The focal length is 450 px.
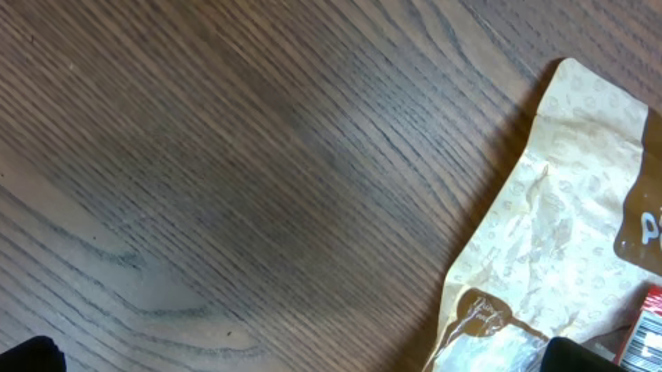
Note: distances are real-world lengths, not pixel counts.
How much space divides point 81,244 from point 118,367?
6.0cm

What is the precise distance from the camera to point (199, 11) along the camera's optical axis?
0.170 m

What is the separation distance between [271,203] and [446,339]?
0.096 metres

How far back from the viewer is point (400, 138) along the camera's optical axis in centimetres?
18.8

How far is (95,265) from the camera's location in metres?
0.185

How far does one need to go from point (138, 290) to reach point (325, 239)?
85mm

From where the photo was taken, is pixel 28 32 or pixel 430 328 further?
pixel 430 328

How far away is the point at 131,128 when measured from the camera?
175mm

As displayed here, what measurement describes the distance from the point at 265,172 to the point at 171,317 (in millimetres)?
78

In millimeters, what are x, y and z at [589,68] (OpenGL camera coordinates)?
(102, 47, -190)

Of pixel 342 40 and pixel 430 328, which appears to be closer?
pixel 342 40

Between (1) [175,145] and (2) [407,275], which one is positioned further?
(2) [407,275]

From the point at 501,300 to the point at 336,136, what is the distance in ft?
0.321

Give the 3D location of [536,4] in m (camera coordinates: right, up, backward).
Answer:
(0.079, 0.070, -0.183)

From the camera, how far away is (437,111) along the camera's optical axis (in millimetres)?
187

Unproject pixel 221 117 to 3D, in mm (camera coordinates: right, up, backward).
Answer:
(-44, 27, -178)

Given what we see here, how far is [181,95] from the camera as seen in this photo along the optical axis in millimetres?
175

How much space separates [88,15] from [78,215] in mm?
80

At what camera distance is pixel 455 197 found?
0.640 feet

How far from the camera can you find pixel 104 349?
0.193 metres

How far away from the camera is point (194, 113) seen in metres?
0.177
